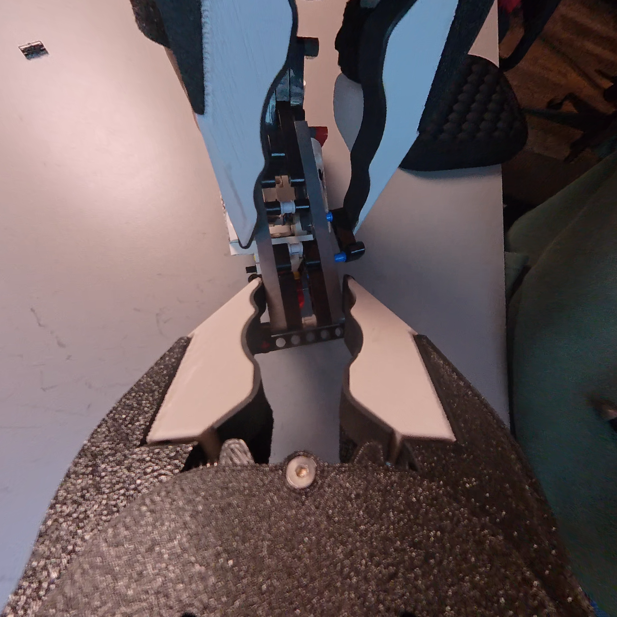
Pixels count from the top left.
distance the point at (249, 385) and the point at (592, 258)
Give it in mm.
252 millimetres
Distance of the point at (370, 407) from the lens? Give it in mm.
69 millimetres
Please tell me the depth of the point at (592, 258) as seen from the camera. Give it in mm.
185 millimetres
